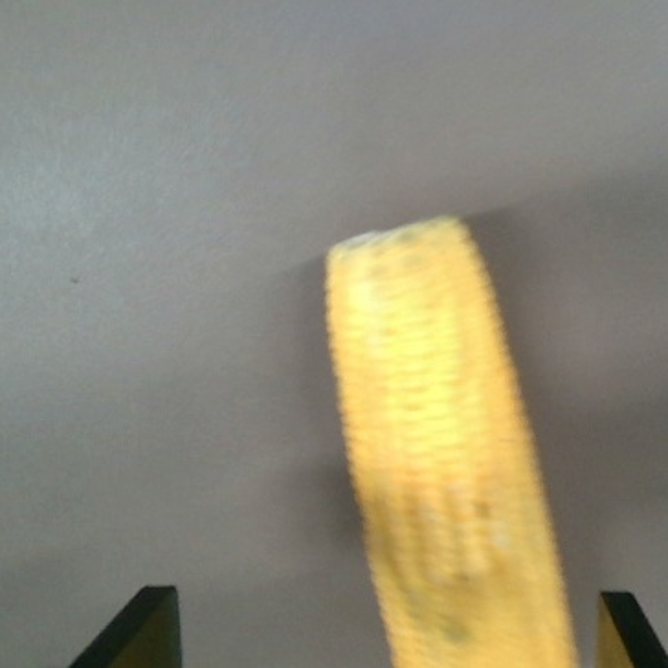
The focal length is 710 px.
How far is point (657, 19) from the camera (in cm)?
19.6
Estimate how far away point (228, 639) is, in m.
0.235
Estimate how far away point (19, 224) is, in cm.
20.5
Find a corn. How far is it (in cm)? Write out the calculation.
Location: (446, 531)
Edge pixels: (362, 519), (543, 479)
Apparent size = √((543 - 362)² + (519 - 479)²) = 185 px
Real size ≈ 4.9 cm
Distance = focal length × real size / apparent size = 710 × 4.9 / 185 = 18.8 cm
